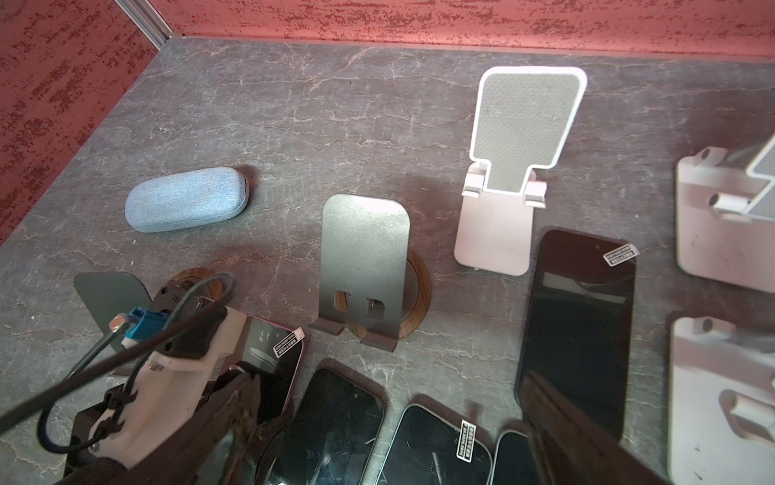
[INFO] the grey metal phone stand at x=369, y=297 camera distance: 20 centimetres
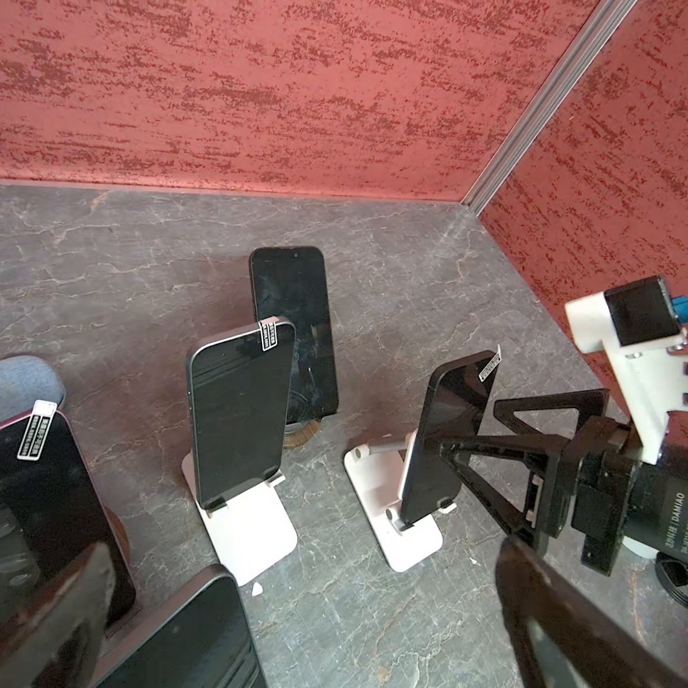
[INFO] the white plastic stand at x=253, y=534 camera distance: 33 centimetres
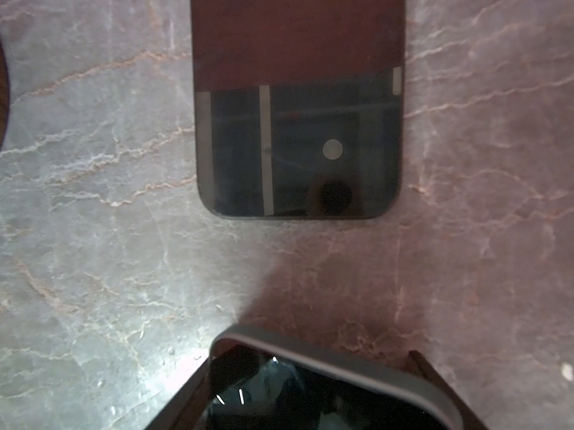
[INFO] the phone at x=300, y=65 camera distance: 9 centimetres
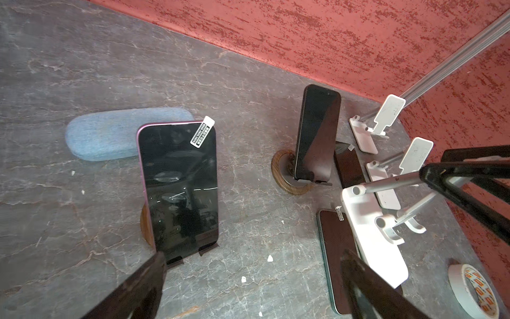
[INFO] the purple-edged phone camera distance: 18 centimetres
